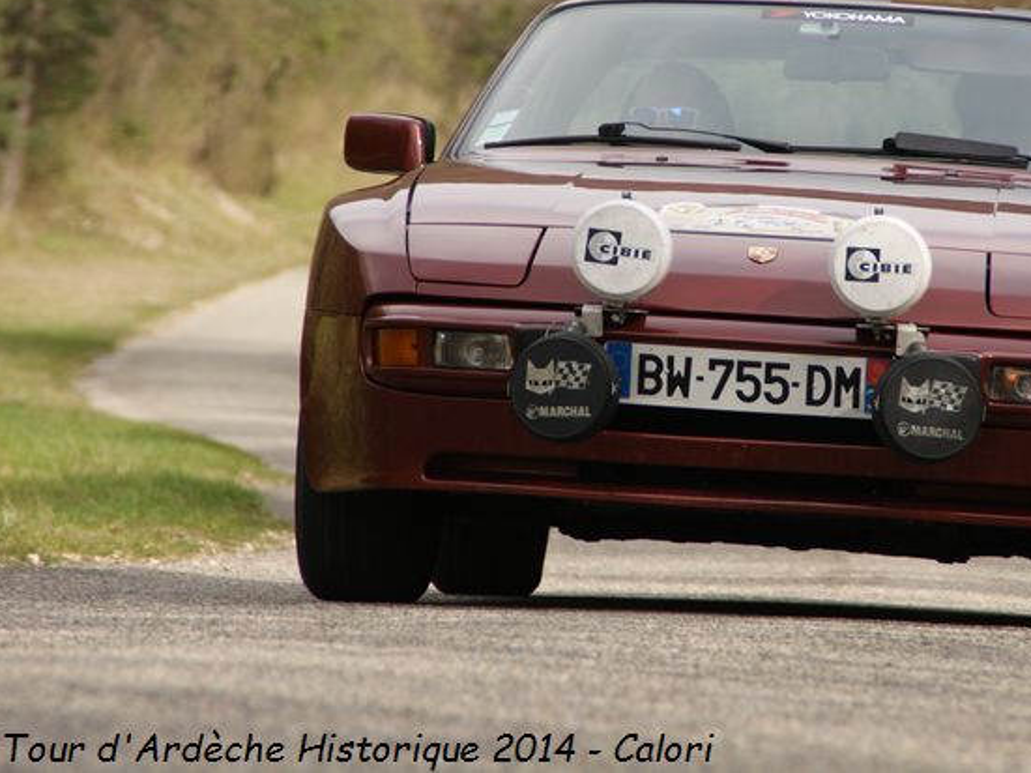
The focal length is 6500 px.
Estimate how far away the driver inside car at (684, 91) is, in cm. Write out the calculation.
Edge pixels: (624, 106), (731, 113)
Physical size: about 28.0 cm
Size in pixels = sqrt((731 - 624)^2 + (113 - 106)^2) = 107 px
Distance from the camera = focal length * physical size / size in pixels = 6500 * 28.0 / 107 = 1700.9 cm
